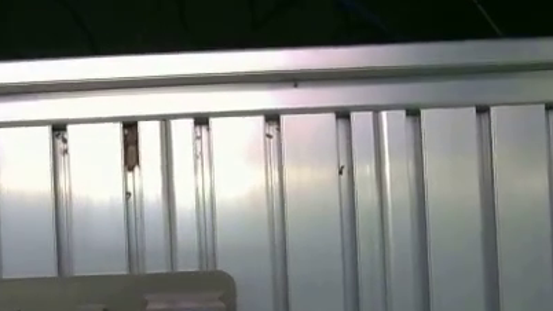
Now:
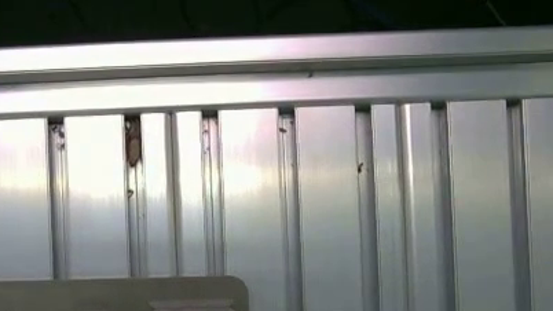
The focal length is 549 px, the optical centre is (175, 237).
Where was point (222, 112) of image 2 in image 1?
[213, 119]
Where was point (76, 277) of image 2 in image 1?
[78, 273]
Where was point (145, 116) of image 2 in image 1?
[141, 123]
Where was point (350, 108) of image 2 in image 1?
[331, 115]
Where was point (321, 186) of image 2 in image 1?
[304, 187]
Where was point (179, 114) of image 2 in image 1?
[173, 122]
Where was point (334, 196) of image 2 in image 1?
[317, 196]
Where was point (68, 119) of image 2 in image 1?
[70, 126]
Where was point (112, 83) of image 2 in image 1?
[110, 93]
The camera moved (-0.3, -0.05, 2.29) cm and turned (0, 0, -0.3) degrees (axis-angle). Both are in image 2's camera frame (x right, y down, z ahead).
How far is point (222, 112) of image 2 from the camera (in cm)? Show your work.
Match in image 1: (213, 119)
Lens distortion: small
With the camera's turn undone = (213, 119) rotated by (0, 0, 0.3) degrees = (214, 119)
Shift in x = 214 - 222 = -8 px, too small to triangulate
Depth ~ 28.3 cm
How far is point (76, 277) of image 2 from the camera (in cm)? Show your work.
Match in image 1: (78, 273)
Lens distortion: small
With the camera's turn undone = (78, 273) rotated by (0, 0, 0.3) degrees = (78, 272)
Shift in y = 272 - 277 = -5 px, too small to triangulate
Depth ~ 28.1 cm
